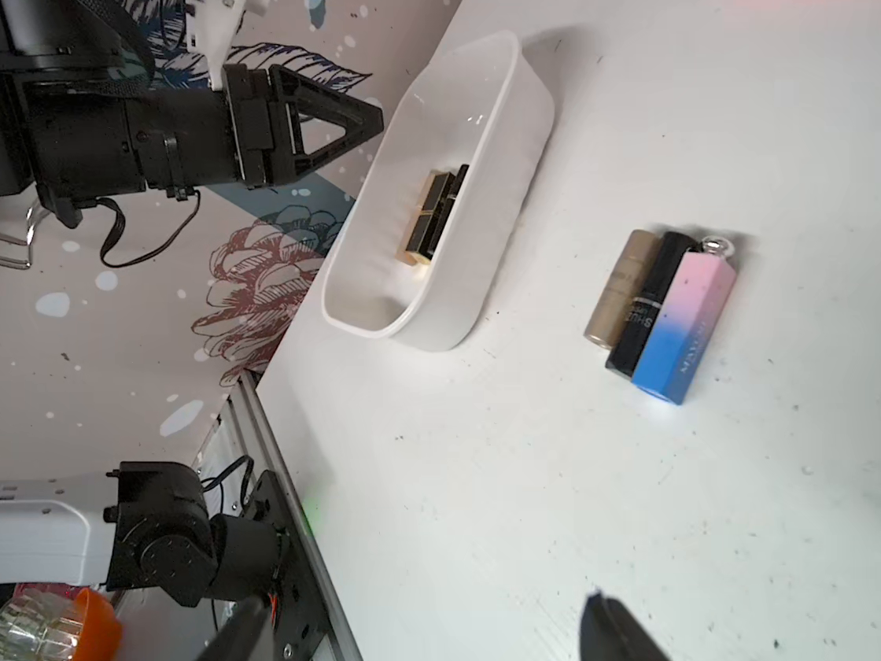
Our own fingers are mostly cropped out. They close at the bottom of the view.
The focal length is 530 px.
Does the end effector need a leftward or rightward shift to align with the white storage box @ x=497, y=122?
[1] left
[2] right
2
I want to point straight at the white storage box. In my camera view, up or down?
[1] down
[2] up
2
